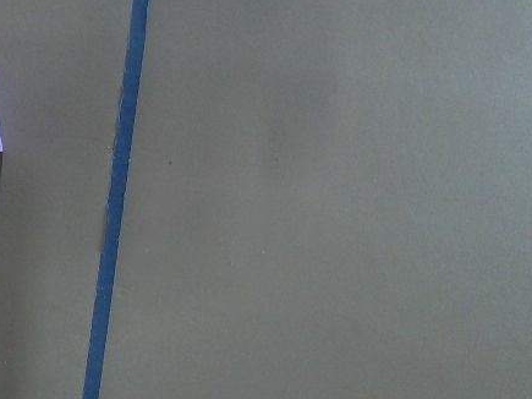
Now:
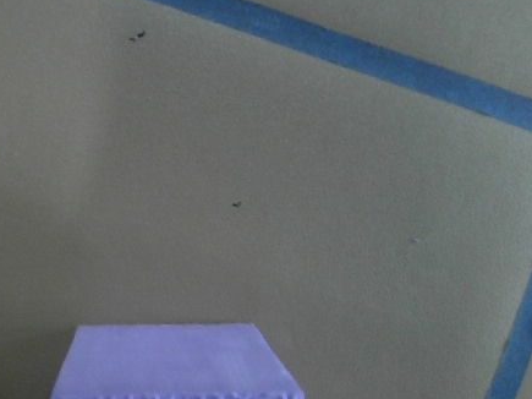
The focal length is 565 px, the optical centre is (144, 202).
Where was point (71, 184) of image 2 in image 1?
out of view
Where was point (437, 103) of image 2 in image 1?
out of view
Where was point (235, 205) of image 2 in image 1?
out of view
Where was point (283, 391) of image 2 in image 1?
out of view
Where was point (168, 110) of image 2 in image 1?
out of view
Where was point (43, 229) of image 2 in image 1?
out of view
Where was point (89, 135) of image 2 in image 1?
out of view
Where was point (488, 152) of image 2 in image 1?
out of view
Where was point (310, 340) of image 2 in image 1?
[15, 57]
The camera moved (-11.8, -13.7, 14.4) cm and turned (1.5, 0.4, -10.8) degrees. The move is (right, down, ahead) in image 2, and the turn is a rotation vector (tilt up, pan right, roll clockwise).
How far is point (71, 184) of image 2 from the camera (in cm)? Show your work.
Match in image 1: out of view, so can't triangulate
Depth ≈ 18.8 cm
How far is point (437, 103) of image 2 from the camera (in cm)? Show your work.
Match in image 1: out of view, so can't triangulate
Depth ≈ 18.9 cm
